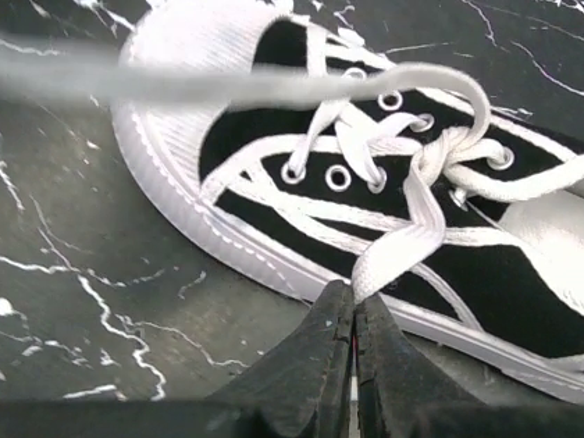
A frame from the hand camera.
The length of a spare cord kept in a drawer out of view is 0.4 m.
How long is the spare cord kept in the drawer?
The spare cord is 0.4 m long.
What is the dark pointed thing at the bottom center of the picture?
A gripper's fingers
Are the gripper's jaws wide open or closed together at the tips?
Closed together
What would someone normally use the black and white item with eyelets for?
Wearing on a foot
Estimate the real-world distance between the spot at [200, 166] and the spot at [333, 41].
Around 65 millimetres
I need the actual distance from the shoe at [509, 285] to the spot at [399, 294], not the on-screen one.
Around 37 millimetres
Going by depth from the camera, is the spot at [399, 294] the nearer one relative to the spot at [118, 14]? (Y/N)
Y
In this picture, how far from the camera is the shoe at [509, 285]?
Around 181 millimetres
